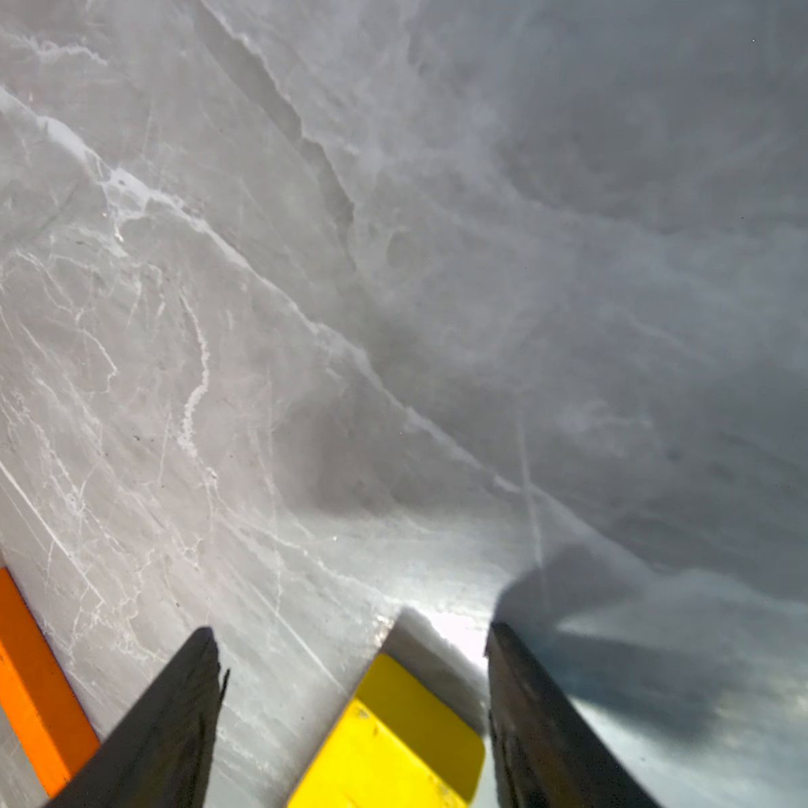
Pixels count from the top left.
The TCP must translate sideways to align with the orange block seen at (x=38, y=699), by 12.9 centimetres left.
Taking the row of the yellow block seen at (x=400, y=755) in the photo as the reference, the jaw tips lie above it.
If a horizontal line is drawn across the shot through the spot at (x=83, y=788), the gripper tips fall above it.
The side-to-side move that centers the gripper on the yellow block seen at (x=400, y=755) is 0.9 centimetres right.
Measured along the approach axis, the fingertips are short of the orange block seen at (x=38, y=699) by 4.9 centimetres.
